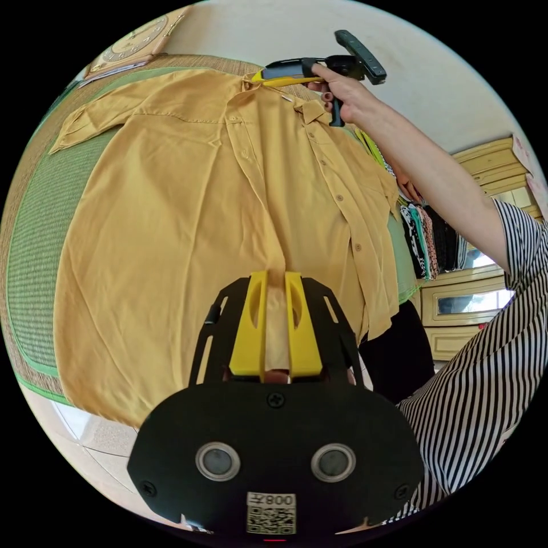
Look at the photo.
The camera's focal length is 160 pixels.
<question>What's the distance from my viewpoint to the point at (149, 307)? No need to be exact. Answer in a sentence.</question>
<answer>The point at (149, 307) appears at a camera distance of 131 millimetres.</answer>
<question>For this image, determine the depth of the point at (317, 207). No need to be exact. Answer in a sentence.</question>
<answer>The point at (317, 207) appears at a camera distance of 250 millimetres.</answer>
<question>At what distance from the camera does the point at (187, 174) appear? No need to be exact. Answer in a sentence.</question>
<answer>As far as I can tell, the point at (187, 174) is 151 millimetres from the camera.</answer>
